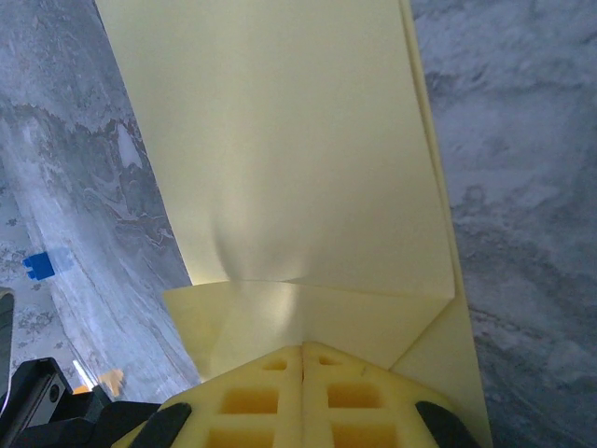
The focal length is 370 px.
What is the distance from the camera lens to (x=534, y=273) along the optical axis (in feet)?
0.160

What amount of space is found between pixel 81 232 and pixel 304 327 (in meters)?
0.231

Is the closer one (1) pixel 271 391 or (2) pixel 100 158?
(1) pixel 271 391

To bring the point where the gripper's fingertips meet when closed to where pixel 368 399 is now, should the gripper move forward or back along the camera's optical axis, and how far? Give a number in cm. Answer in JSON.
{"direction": "back", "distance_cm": 2.2}

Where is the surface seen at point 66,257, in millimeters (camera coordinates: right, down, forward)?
(-223, 31, 346)

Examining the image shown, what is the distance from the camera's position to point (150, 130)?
12.2cm

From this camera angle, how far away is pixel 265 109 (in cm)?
7.7

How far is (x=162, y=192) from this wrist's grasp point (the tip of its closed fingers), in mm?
79

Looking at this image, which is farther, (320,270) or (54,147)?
(54,147)

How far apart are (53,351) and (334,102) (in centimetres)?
76.7

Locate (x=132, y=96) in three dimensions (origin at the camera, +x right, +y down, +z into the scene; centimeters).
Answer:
(-5.7, -4.4, 12.5)

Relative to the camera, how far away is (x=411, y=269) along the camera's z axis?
0.063 metres

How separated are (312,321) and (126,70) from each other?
0.338 ft

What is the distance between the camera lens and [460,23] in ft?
0.151

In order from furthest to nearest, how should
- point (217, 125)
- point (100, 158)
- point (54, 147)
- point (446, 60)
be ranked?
1. point (54, 147)
2. point (100, 158)
3. point (217, 125)
4. point (446, 60)

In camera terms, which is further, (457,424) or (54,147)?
(54,147)

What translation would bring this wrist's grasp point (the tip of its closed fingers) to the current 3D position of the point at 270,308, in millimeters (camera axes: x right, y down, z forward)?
(-9, -12, 7)

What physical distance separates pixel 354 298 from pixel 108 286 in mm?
224

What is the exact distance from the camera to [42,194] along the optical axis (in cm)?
34.0

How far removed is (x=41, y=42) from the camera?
18.7 centimetres

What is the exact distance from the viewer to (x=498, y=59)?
44 mm

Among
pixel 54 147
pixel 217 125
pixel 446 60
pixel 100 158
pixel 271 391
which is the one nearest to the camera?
pixel 446 60

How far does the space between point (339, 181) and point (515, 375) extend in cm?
4.3

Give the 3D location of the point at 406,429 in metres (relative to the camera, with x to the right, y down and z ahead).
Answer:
(0.017, 0.032, 0.057)

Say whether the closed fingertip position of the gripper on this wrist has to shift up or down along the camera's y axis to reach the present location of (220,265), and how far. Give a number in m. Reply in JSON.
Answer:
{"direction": "up", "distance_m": 0.022}

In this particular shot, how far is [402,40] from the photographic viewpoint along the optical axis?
5.2cm
